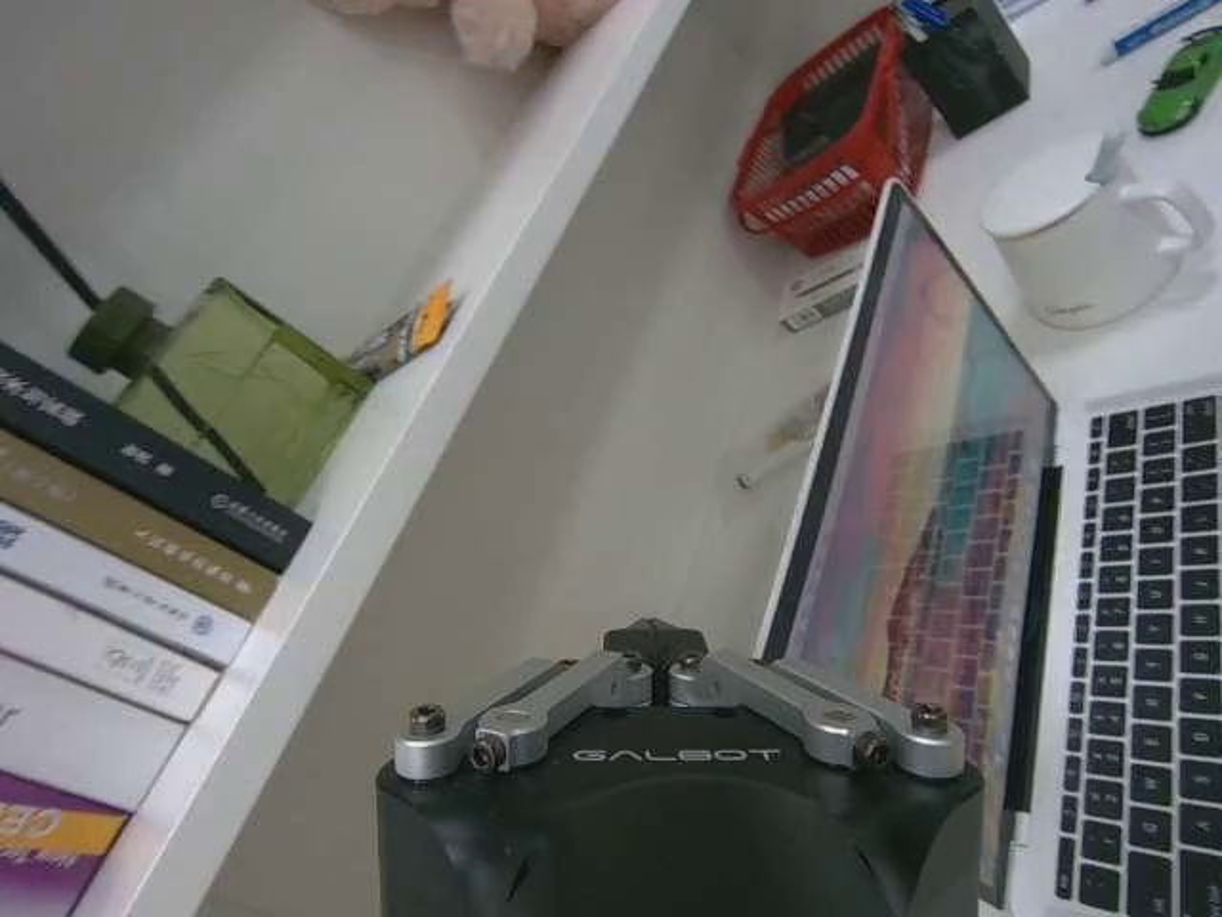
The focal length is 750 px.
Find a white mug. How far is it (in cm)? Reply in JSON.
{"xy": [1089, 230], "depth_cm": 45.6}
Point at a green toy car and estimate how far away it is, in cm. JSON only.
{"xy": [1184, 81], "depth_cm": 55.4}
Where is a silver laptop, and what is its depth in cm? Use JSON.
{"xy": [936, 497], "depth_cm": 35.9}
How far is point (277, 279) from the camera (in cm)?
50.5
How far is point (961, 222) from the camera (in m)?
0.68
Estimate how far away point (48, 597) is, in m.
0.25
